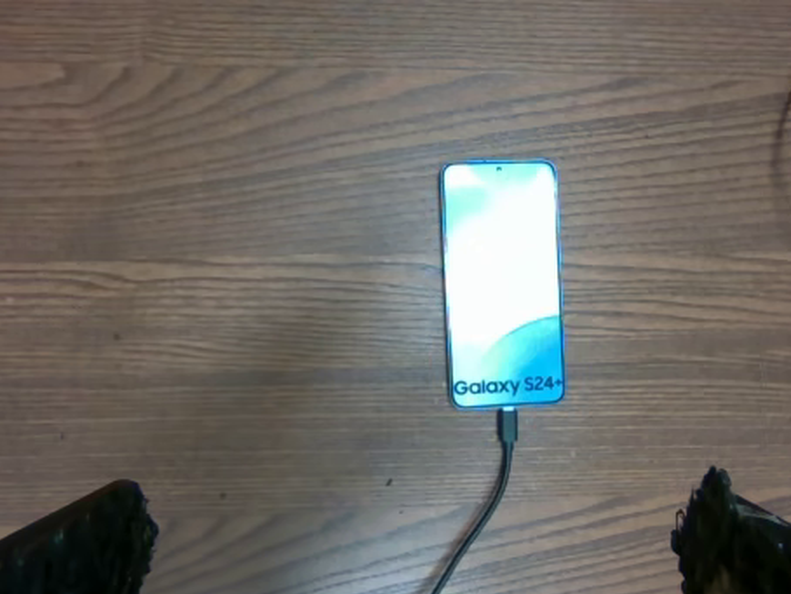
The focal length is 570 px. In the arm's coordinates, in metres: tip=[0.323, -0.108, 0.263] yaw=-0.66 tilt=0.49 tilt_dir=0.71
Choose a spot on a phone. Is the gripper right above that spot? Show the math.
Phone: pixel (500, 215)
Spot straight below the gripper: (378, 378)
Error right in the picture ≈ 0.076 m
Error up in the picture ≈ 0.106 m
Picture right, in the arm's axes = (cos(yaw), sin(yaw)) = (cos(-0.66), sin(-0.66)) = (0.790, -0.613)
Picture up, in the arm's axes = (-sin(yaw), cos(yaw)) = (0.613, 0.790)
Move = error right × picture right + error up × picture up = 0.076 × (0.790, -0.613) + 0.106 × (0.613, 0.790) = (0.125, 0.037) m
New position = tip + move = (0.323, -0.108) + (0.125, 0.037) = (0.448, -0.071) m
Distance to move = √(0.125² + 0.037²) = 0.130 m
Lined up (within 0.02 m)? 0.130 ≥ 0.02, so no
